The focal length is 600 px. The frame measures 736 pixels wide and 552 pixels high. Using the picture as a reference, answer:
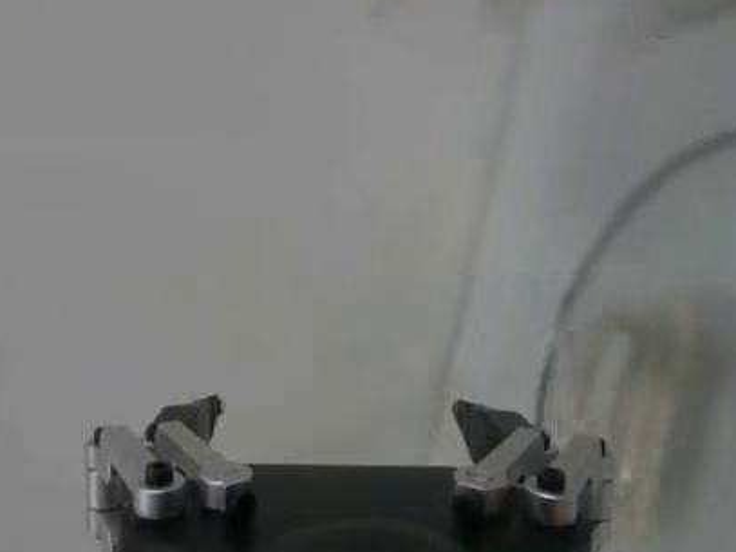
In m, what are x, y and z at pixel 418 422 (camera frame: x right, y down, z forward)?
(0.052, 0.157, 0.649)

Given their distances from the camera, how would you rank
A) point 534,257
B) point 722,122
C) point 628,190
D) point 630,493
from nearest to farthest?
point 722,122
point 630,493
point 628,190
point 534,257

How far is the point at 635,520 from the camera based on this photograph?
0.339 meters

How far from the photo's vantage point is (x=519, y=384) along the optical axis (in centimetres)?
49.3

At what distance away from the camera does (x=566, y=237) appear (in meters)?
0.458

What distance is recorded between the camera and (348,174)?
61.5cm

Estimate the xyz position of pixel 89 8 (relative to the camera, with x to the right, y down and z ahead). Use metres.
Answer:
(-0.280, -0.268, 0.566)

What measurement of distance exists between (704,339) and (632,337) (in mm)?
56

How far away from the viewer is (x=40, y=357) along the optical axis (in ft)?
1.941

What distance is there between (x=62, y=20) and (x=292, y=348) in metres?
0.406

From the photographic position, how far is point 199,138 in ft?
1.944

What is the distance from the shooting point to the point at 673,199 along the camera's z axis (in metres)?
0.348

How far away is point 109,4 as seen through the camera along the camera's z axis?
1.864 ft

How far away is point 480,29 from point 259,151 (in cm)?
25.9

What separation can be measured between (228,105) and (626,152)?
377 millimetres

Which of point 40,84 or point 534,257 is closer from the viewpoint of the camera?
point 534,257

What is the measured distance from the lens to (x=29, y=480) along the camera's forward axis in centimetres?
60.1

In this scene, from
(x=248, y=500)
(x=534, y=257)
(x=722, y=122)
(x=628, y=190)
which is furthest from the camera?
(x=534, y=257)

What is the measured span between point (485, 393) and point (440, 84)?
31.2 cm

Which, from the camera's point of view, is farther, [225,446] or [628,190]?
[225,446]

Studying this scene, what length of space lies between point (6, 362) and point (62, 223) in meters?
0.157

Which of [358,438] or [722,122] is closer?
[722,122]

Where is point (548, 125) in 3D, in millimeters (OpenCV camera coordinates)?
(153, -128, 519)
